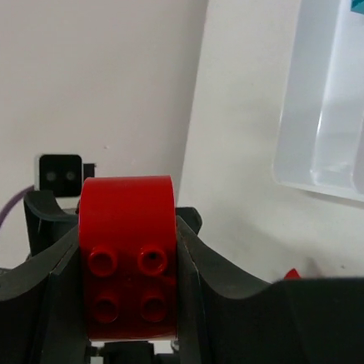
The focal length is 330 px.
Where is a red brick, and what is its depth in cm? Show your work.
Pixel: (128, 260)
Edge pixels: (126, 177), (130, 339)
Size in pixels = √((130 − 126)² + (339 − 177)²) = 162 px
Physical size ≈ 5.5 cm
Depth = focal length × physical size ÷ size in pixels = 330 × 5.5 ÷ 162 = 11.2 cm
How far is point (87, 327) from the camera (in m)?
0.111
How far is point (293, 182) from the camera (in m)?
0.294
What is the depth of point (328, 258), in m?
0.281
